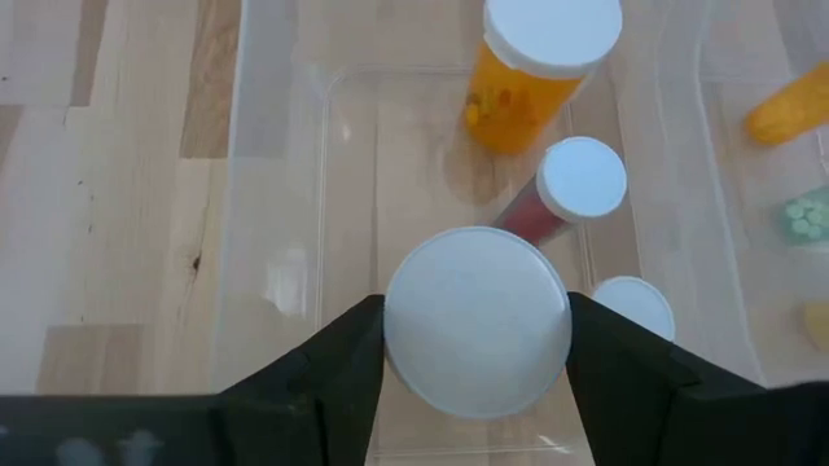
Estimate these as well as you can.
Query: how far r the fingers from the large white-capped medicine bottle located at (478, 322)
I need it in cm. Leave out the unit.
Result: 1.3
